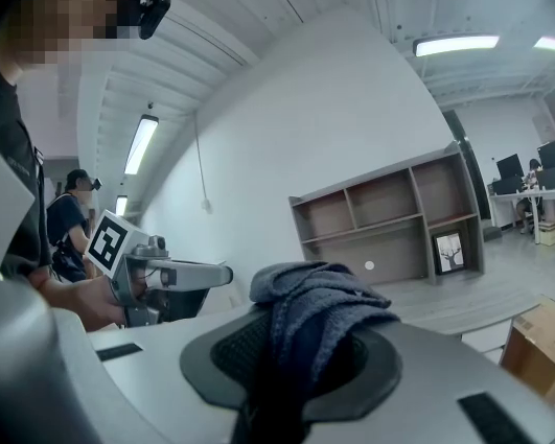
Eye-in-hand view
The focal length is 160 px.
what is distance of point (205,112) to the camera 65.6 inches
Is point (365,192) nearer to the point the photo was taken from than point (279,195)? Yes
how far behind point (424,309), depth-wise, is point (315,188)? 21.9 inches
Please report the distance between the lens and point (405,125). 24.0 inches
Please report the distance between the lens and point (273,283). 3.6 inches
